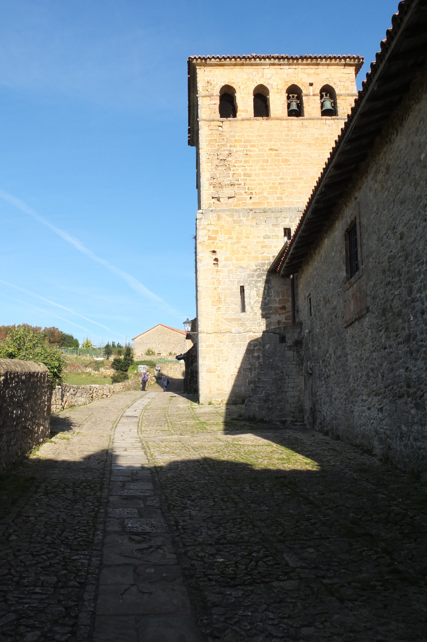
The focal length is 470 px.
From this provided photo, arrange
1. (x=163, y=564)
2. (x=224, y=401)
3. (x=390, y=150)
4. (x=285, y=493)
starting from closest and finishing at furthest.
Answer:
(x=163, y=564)
(x=285, y=493)
(x=390, y=150)
(x=224, y=401)

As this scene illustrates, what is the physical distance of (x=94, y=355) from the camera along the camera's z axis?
52844 millimetres

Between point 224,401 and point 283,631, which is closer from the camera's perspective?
point 283,631

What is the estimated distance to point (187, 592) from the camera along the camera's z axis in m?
3.13

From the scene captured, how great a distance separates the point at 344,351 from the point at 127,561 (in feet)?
21.7

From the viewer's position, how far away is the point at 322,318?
11.2m

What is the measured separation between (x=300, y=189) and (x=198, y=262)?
4919 mm

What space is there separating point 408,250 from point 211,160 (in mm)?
13223

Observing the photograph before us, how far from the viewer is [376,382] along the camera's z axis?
7551 millimetres

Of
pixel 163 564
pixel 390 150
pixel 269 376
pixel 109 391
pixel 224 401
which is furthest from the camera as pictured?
pixel 109 391

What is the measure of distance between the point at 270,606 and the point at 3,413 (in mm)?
4701

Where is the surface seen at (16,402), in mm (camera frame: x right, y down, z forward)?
(-2917, 1212, 7047)

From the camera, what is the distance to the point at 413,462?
611 cm

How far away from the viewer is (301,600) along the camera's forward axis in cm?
302

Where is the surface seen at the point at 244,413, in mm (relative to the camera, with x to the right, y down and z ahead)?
(885, 2605, 13414)

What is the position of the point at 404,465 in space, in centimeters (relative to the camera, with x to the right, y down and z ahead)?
(258, 195, 641)

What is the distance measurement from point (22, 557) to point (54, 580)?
1.79 ft

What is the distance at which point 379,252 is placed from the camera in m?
7.32

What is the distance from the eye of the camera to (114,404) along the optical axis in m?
19.2

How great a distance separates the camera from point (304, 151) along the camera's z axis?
725 inches

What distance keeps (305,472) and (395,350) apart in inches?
84.4

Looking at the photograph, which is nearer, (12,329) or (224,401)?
(12,329)

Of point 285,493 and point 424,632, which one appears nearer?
point 424,632
